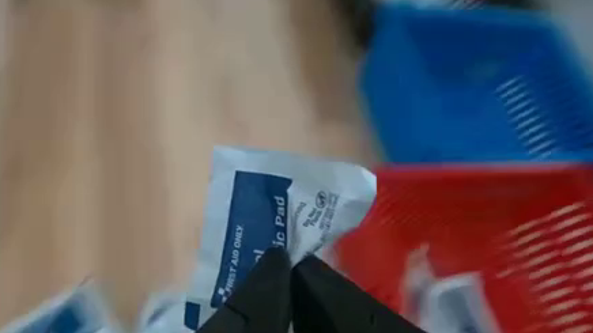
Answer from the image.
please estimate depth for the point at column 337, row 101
Around 31cm
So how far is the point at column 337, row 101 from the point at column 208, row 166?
Around 11cm
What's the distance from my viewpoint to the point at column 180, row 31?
Around 28cm
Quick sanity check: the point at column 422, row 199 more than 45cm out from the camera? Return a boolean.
False
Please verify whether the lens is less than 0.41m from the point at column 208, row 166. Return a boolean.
True
